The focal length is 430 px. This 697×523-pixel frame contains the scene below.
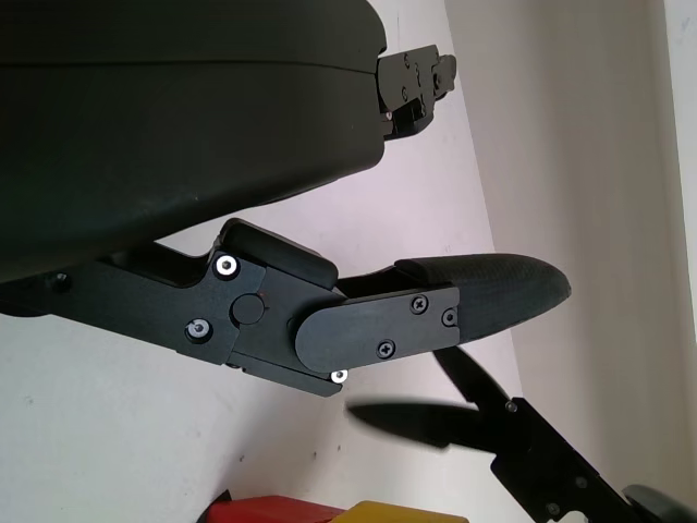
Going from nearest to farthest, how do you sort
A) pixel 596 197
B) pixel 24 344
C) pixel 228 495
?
pixel 24 344 → pixel 228 495 → pixel 596 197

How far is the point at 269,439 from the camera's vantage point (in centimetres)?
21.6

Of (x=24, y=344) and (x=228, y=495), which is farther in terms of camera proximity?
(x=228, y=495)

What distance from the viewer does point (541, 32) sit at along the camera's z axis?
46.0 cm

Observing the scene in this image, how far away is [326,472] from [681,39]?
1.596 ft

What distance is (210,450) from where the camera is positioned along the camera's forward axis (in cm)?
18.6

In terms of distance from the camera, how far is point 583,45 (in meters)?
0.442

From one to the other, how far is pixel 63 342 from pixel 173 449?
62 millimetres

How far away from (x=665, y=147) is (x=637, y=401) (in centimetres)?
31.6

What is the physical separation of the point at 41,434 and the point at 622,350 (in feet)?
1.935

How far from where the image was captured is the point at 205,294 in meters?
0.075

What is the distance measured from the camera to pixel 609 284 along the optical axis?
50.8cm

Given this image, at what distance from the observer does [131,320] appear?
73 mm

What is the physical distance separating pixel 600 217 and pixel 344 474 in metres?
0.411

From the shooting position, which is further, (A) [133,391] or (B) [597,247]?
(B) [597,247]

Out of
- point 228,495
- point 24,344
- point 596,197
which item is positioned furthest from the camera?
point 596,197

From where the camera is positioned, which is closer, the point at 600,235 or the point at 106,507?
the point at 106,507

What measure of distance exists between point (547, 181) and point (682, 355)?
0.832 ft

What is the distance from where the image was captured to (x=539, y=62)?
47.1 cm

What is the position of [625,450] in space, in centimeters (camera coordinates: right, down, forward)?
(37.2, 25.8, 56.6)

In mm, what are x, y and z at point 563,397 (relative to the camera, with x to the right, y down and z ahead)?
(300, 194, 590)

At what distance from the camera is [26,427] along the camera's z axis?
133mm

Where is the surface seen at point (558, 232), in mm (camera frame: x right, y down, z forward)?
(258, -30, 521)
